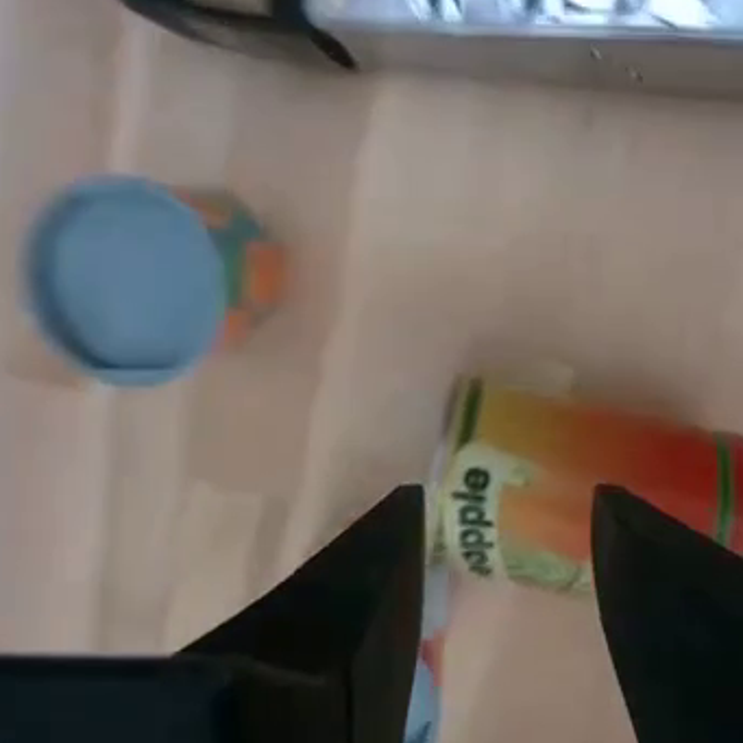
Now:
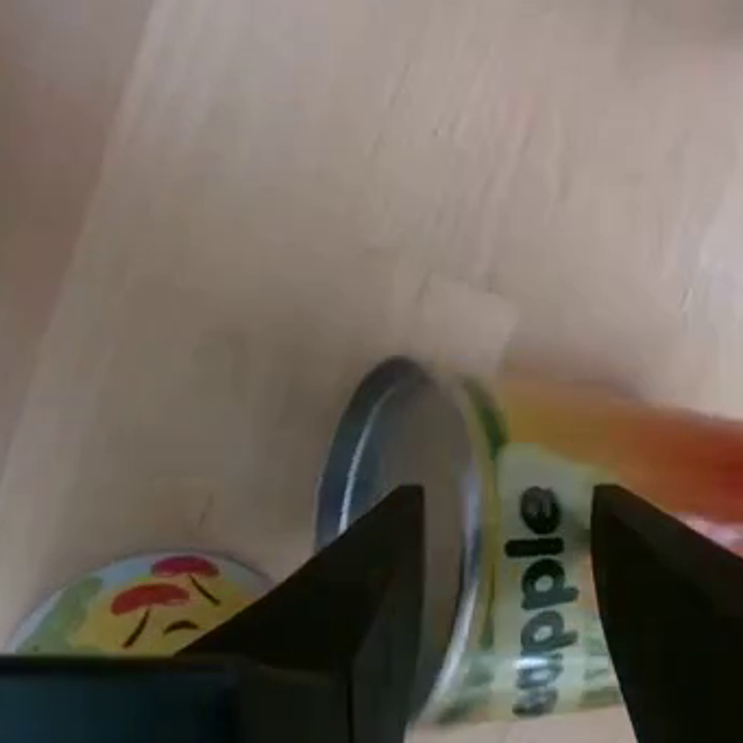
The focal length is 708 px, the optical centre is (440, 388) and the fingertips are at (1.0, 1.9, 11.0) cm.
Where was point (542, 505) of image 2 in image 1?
[478, 477]
